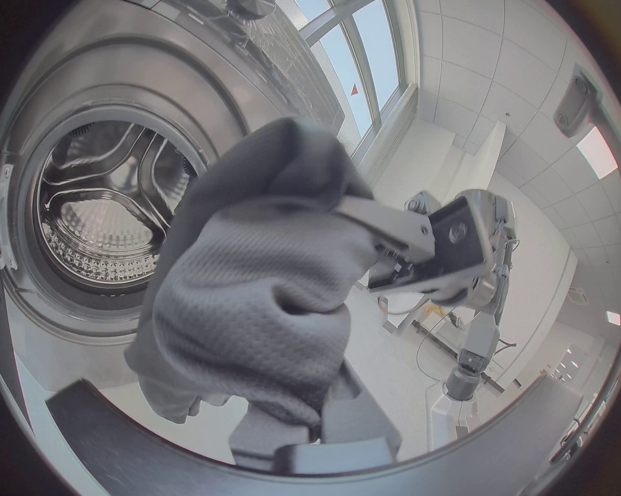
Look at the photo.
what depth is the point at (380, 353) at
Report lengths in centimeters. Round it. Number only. 115
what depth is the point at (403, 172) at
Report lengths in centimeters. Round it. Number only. 212
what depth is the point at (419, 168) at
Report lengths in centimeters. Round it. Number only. 202
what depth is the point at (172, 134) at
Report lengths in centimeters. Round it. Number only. 13
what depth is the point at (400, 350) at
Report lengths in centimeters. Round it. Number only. 132
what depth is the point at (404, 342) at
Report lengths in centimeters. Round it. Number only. 150
